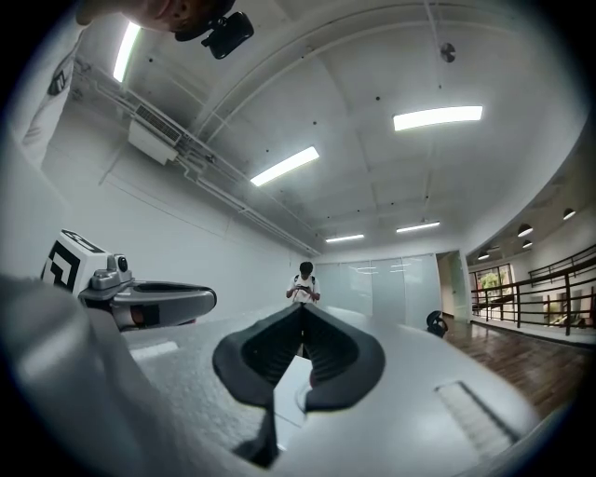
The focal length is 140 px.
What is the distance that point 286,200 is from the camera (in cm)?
370.4

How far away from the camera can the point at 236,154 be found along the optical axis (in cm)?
236.0

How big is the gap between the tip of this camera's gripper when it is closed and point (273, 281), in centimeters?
364.4

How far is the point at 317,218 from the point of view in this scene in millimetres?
4376

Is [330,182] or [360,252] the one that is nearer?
[330,182]

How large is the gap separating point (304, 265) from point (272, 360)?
6.642 feet

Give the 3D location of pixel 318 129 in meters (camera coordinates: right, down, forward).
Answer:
(0.279, -1.679, 1.936)

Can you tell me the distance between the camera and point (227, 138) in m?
2.033

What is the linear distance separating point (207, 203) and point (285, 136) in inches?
75.82

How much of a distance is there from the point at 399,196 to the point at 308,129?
2.651m

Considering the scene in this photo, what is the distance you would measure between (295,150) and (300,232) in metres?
2.540

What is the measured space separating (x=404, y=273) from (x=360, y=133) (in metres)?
3.726

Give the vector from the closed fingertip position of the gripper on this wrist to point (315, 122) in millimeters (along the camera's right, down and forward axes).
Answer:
(218, -1783, 1715)

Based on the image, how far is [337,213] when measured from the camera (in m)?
4.021

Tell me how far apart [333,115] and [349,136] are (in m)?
0.455

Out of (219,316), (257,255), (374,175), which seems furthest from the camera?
(257,255)

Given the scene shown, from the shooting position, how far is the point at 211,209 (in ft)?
8.216

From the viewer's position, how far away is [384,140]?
1.905 m

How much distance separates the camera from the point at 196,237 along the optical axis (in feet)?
7.125

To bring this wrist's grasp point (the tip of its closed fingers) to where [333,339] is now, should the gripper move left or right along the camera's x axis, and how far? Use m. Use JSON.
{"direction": "right", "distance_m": 0.026}

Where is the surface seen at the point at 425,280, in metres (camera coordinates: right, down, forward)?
(3.372, 1.258, 3.004)

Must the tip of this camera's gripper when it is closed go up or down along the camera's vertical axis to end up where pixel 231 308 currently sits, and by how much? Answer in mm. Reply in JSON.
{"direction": "down", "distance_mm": 1393}

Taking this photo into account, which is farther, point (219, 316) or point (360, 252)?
point (360, 252)

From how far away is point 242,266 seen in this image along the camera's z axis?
2846mm

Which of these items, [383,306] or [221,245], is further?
[383,306]

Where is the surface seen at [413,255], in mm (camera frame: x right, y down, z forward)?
(3312, 617, 3477)

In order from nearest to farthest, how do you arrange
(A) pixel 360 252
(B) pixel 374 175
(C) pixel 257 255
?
1. (B) pixel 374 175
2. (C) pixel 257 255
3. (A) pixel 360 252
